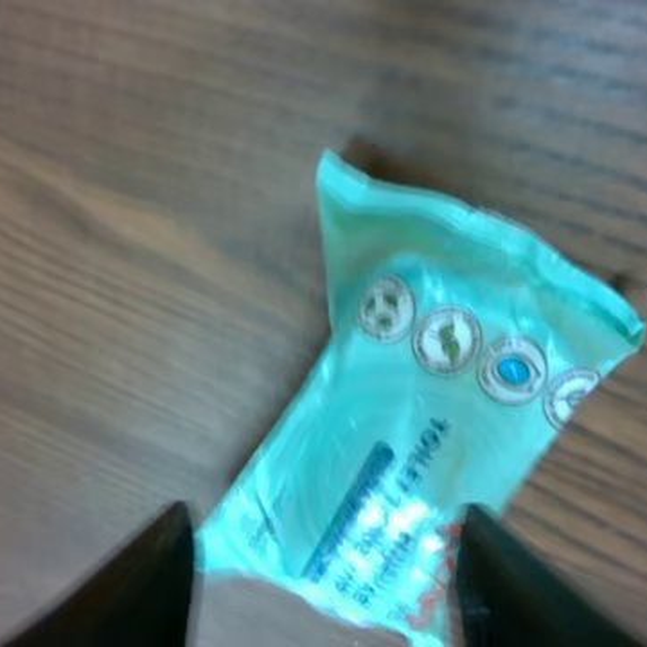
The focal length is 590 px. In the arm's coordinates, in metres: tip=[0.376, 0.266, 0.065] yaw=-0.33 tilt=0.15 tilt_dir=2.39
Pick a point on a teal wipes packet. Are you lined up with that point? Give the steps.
Teal wipes packet: at (482, 333)
Where the gripper would land: (360, 358)
Gap right in the picture ~ 0.026 m
Gap up in the picture ~ 0.027 m
Picture right, in the arm's axes = (cos(yaw), sin(yaw)) = (cos(-0.33), sin(-0.33)) = (0.946, -0.324)
Picture up, in the arm's axes = (-sin(yaw), cos(yaw)) = (0.324, 0.946)
Move = gap right * picture right + gap up * picture up = 0.026 * (0.946, -0.324) + 0.027 * (0.324, 0.946) = (0.033, 0.017) m
New position = tip + move = (0.376, 0.266) + (0.033, 0.017) = (0.409, 0.283) m
Distance to move = sqrt(0.033**2 + 0.017**2) = 0.037 m
Lined up (within 0.02 m)? 0.037 >= 0.02, so no
